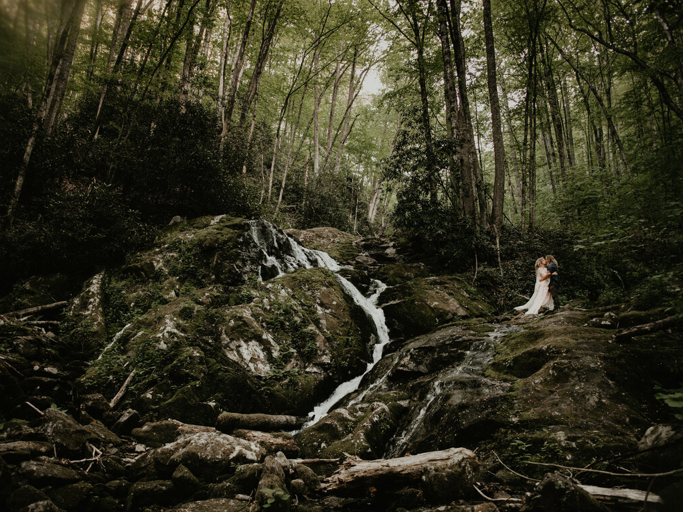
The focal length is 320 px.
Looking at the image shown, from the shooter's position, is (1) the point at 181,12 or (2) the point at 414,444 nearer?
(2) the point at 414,444

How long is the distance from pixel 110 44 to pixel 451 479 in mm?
19102

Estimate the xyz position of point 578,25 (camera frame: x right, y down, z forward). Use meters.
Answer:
(9.63, -9.36, 13.15)

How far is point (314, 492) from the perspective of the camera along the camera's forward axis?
3.86m

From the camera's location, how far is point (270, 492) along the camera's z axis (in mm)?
3002

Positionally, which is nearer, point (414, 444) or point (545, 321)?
point (414, 444)

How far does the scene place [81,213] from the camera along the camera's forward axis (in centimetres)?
796

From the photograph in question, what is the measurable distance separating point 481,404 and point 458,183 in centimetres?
1021

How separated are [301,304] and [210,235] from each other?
11.4ft

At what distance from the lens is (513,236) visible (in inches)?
542

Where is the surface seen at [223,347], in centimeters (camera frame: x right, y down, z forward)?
(-253, 197, 671)

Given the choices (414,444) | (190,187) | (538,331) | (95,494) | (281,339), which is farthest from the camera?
(190,187)

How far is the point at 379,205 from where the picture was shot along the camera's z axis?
38.0m

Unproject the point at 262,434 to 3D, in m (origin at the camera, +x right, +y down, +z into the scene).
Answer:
(-1.28, 2.90, 5.08)

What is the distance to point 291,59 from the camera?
23.1 metres

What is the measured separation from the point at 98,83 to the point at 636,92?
62.3 feet

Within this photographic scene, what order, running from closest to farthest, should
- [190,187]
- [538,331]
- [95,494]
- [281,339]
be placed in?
1. [95,494]
2. [538,331]
3. [281,339]
4. [190,187]

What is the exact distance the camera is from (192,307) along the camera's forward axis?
709 centimetres

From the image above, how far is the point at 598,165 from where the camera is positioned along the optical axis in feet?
48.4

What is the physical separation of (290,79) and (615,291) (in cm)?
2264

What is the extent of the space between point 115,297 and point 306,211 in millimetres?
15013

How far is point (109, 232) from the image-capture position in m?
8.22

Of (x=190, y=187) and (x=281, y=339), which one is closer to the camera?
(x=281, y=339)
